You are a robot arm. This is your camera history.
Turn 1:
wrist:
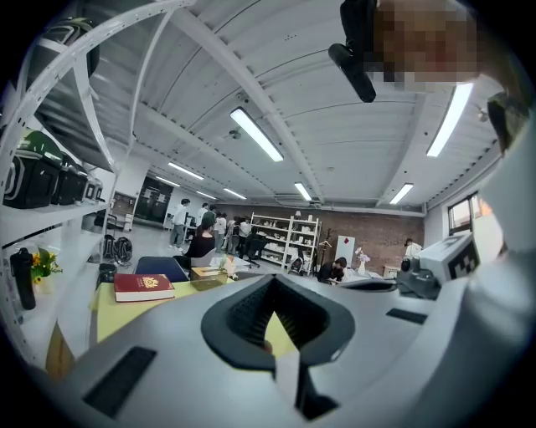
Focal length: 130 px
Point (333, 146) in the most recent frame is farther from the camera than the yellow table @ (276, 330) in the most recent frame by 1.66 metres.
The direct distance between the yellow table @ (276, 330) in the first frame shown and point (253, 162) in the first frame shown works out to 3.44 metres.
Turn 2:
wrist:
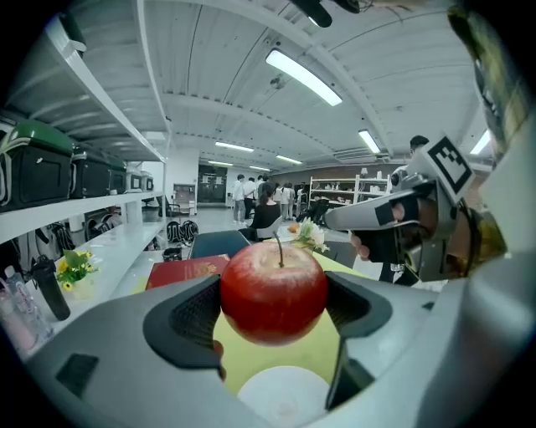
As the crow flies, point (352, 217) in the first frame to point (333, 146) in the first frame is 3.19 metres.
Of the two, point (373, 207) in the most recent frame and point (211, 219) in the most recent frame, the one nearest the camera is point (373, 207) in the most recent frame.
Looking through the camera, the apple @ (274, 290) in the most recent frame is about 0.06 metres away.
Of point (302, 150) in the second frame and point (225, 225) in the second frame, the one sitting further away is point (302, 150) in the second frame.
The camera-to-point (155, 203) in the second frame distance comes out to 4.08 metres.
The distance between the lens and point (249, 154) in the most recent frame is 5.22 metres.
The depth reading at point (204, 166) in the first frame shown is 3.93 metres.
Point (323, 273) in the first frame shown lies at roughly 2.79 metres from the camera.
